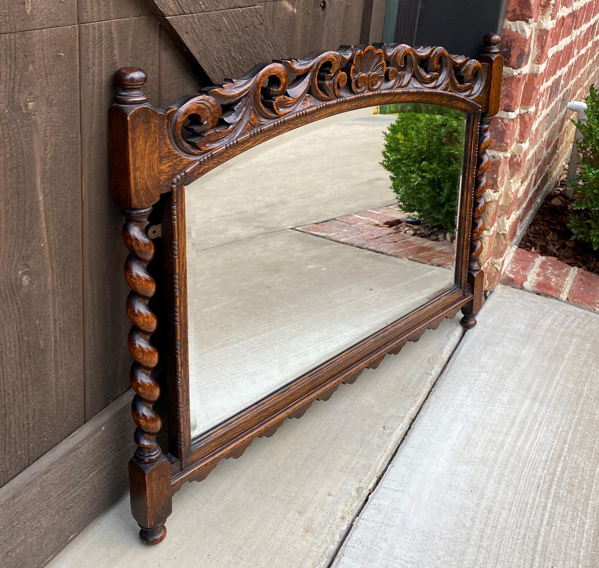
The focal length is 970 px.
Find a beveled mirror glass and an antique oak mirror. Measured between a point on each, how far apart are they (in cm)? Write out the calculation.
Beveled mirror glass: at (317, 247), depth ≈ 187.1 cm
Antique oak mirror: at (288, 239), depth ≈ 178.4 cm
Difference across the image ≈ 5.4 cm
Depth difference = 187.1 − 178.4 = 8.7 cm
Distance = √(difference across the image² + depth difference²) = √(5.4² + 8.7²) = 10.2 cm
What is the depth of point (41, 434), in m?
1.487
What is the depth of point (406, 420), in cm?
188.8
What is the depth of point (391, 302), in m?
2.045
